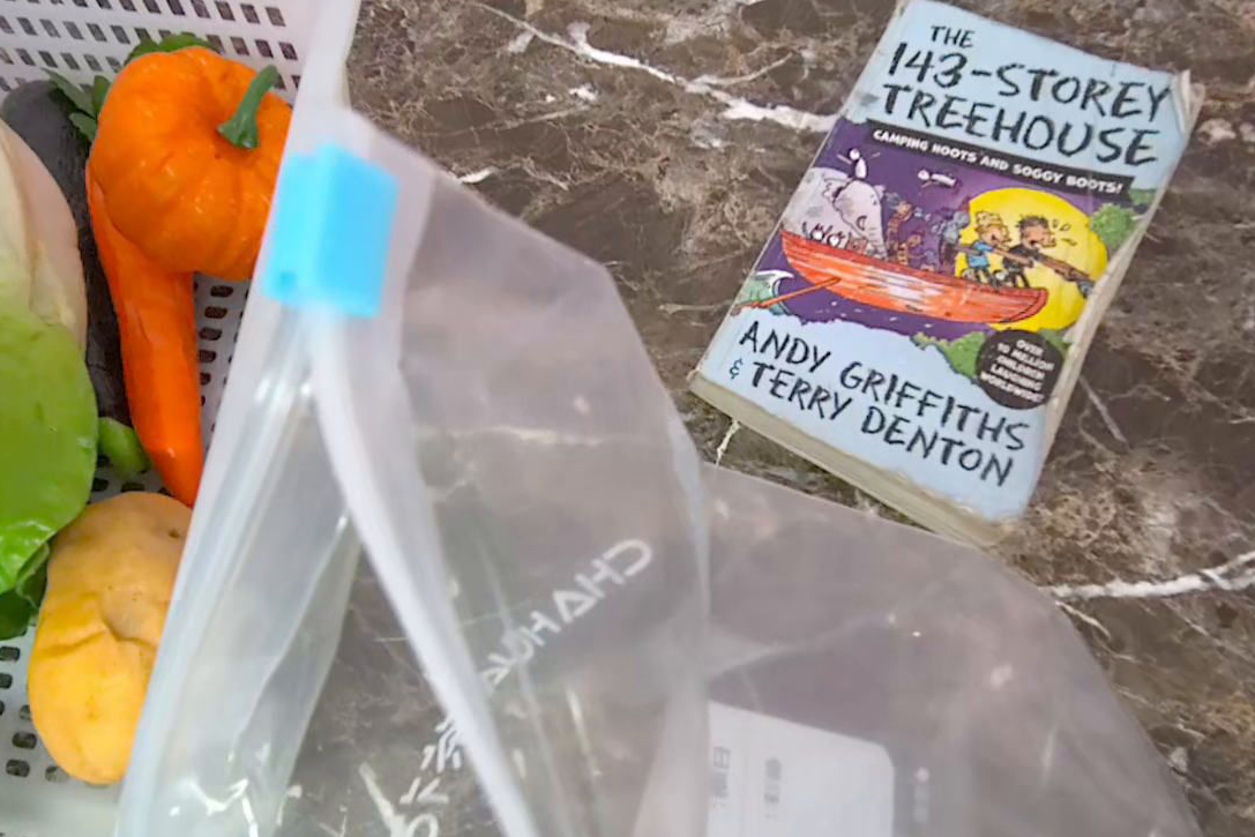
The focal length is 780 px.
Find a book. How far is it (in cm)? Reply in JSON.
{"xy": [896, 353], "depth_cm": 30.3}
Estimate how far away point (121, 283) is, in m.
0.30
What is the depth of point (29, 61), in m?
0.34
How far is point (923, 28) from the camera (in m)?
0.34
